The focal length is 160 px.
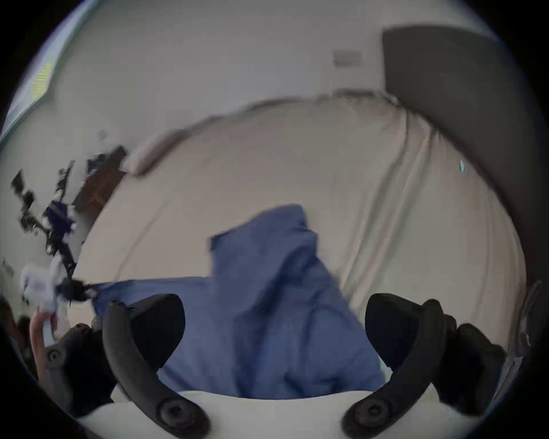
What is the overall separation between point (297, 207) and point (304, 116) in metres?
0.490

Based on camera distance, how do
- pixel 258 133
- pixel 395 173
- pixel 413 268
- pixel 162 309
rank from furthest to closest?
pixel 258 133, pixel 395 173, pixel 413 268, pixel 162 309

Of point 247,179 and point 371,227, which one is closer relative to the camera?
point 371,227

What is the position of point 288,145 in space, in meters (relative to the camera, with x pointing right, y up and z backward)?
(0.039, 0.215, -0.436)

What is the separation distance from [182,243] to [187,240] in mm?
14

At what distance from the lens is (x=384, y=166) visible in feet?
0.975

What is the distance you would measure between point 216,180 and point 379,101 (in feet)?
2.851

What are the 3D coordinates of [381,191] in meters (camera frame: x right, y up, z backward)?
(0.202, 0.053, -0.262)

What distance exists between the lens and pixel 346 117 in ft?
1.600

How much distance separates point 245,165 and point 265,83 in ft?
2.530

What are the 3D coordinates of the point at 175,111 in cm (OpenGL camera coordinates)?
(-72.2, 79.0, -87.4)

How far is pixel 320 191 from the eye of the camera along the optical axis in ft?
0.978

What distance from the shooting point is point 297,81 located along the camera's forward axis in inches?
29.33

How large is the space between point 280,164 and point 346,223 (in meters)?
0.222

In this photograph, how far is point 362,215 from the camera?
246 mm

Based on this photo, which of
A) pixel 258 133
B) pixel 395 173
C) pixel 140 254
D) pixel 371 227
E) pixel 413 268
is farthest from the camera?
pixel 258 133

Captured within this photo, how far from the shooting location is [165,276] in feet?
0.886

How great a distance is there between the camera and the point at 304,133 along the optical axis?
46.3cm

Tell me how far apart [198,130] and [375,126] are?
37.60 inches

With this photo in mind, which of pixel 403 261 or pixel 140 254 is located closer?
pixel 403 261

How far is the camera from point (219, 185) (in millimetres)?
396

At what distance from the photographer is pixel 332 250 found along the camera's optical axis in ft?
0.739

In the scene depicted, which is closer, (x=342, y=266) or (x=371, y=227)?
(x=342, y=266)
